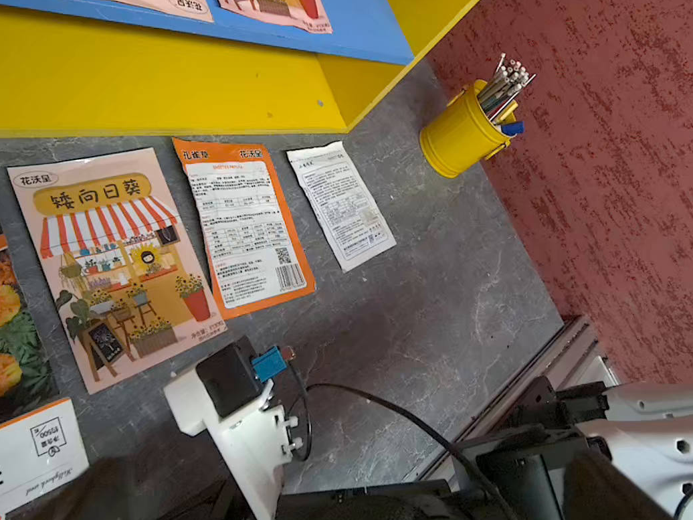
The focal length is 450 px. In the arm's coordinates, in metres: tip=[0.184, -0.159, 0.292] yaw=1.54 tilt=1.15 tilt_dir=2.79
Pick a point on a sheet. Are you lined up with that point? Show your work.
Sheet: at (118, 254)
Where the gripper would land, going straight down: (87, 516)
Gap right in the image ~ -0.025 m (measured in the arm's xy plane; from this camera angle, the point appears right of the landing spot)
Gap up in the image ~ 0.170 m
Image right, in the arm's axes = (cos(yaw), sin(yaw)) = (cos(1.54), sin(1.54)) = (0.031, 1.000)
Image up, in the arm's axes = (-sin(yaw), cos(yaw)) = (-1.000, 0.031)
Move = gap right * image right + gap up * image up = -0.025 * (0.031, 1.000) + 0.170 * (-1.000, 0.031) = (-0.171, -0.020) m
New position = tip + move = (0.184, -0.159) + (-0.171, -0.020) = (0.013, -0.179) m
Distance to move = sqrt((-0.171)**2 + (-0.020)**2) = 0.172 m
Lined up (within 0.02 m)? 0.172 >= 0.02, so no
